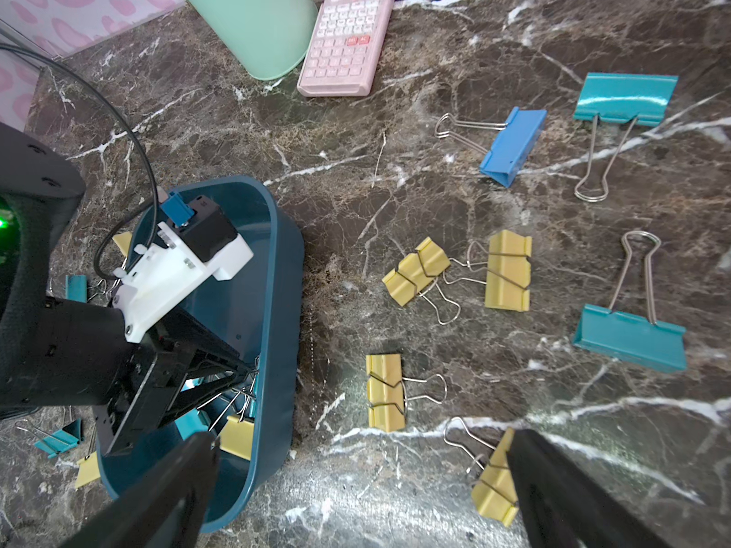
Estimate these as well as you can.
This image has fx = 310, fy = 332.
1. Which is closer: point column 310, row 154, point column 505, row 88? Return JSON.
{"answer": "point column 505, row 88"}
2. Report the depth difference of point column 379, row 213 with respect to point column 162, row 325. Give it in inches. No need to be exact. Return JSON.
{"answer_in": 3}
3. distance from point column 385, row 350 to point column 379, row 213 in inches? No need to be exact. Return JSON.
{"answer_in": 4}
4. Depth ordering question: point column 77, row 387 in front of point column 385, row 350 relative to the camera? Return JSON.
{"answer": true}
